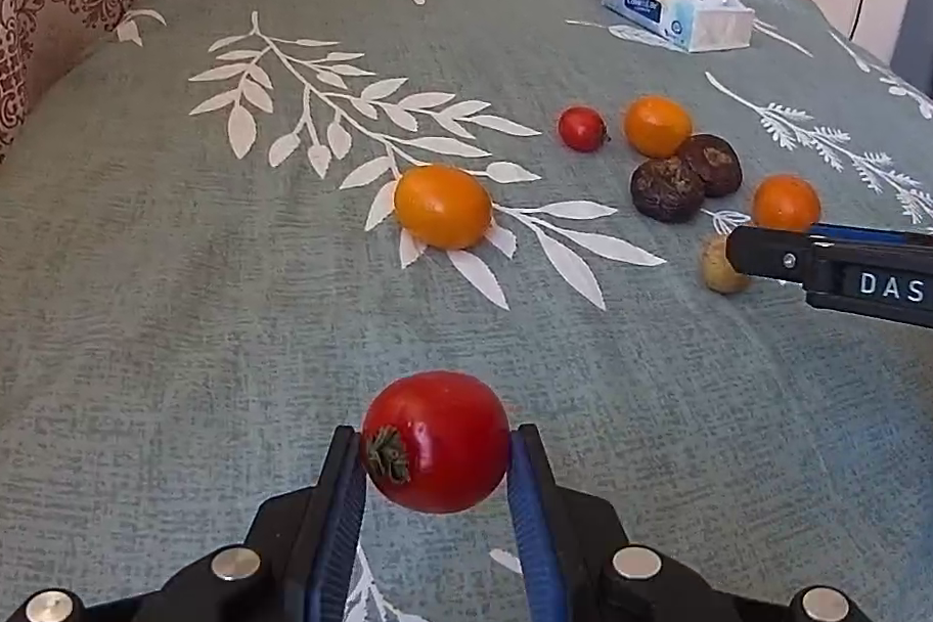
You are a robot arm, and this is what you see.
**10 mm wide hole, the small red tomato @ <433, 432> pass or not**
Nope.

**Give me the range from the camera to the small red tomato @ <433, 432>. Tell me briefly.**
Depth: 112 mm.

